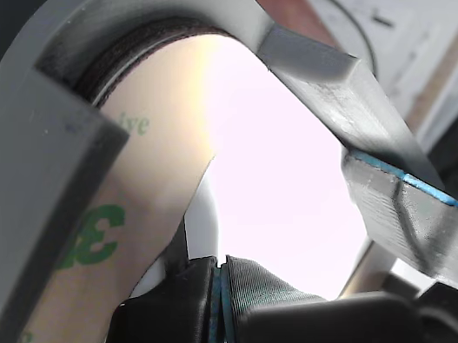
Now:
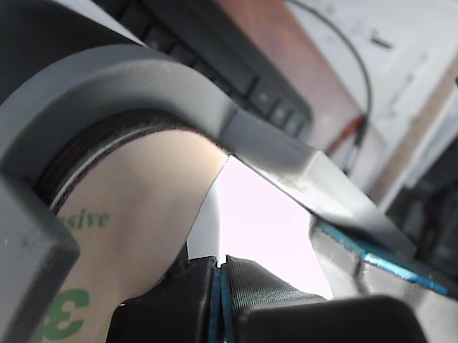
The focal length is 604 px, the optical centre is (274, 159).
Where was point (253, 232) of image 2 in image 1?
[288, 156]
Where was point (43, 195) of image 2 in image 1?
[83, 94]
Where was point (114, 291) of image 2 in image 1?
[150, 209]
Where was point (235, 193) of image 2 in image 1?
[272, 110]
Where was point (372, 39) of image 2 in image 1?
[373, 18]
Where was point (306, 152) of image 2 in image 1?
[347, 60]
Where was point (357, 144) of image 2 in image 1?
hidden
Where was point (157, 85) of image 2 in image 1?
out of view
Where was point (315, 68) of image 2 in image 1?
[321, 41]
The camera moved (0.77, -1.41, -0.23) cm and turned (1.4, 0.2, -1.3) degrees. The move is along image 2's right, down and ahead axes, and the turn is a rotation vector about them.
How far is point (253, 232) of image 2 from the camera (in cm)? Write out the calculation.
Same point in image 1: (288, 156)
Lens distortion: small
With the camera's turn undone = (288, 156) rotated by (-1.4, -0.2, 1.3) degrees = (286, 171)
Disparity in y = 171 - 232 = -61 px
Pixels from centre = 171 - 159 = 12 px
Depth = (focal length * move down - pixels from centre * move ahead) / disparity = (604 * (-1.41) - 12 * (-0.23)) / (-61) = (-851.64 - (-2.76)) / (-61) = -848.88 / (-61) = 13.9 cm
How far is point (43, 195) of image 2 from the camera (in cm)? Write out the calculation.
Same point in image 1: (83, 94)
Lens distortion: too large to triangulate
Depth by eye ~ 9.1 cm
